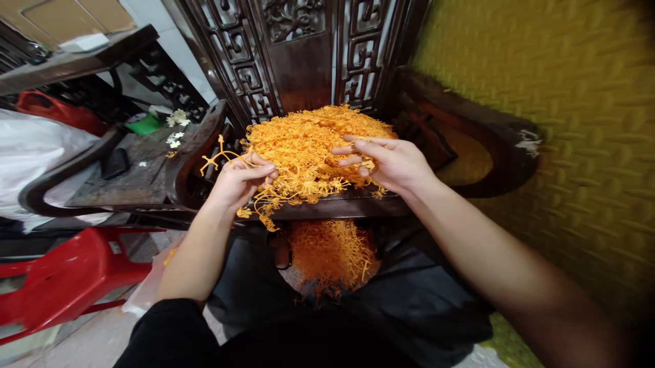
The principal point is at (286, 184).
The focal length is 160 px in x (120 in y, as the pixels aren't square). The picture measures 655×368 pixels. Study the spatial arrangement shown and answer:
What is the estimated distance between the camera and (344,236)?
1.755ft

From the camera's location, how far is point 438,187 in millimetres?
206

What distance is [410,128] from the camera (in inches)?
17.77

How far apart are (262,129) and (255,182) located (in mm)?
292

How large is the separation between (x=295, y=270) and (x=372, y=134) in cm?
75.0

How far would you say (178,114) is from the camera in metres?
0.59

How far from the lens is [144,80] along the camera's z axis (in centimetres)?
37.7

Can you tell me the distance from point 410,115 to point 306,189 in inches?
18.21

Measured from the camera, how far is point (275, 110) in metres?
0.59

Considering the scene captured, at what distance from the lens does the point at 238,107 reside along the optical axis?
589mm

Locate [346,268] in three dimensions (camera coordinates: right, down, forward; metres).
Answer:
(0.167, 0.313, 0.449)

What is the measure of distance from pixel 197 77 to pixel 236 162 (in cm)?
63.5

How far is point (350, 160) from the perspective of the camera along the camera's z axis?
0.24 m

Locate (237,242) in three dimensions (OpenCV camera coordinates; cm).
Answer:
(-10.5, 16.4, 34.3)

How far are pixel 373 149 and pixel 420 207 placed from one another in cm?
12.9

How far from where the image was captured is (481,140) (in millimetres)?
264

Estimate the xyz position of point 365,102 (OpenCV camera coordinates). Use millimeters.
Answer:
(274, -373, 556)

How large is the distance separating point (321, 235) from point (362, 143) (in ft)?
1.35
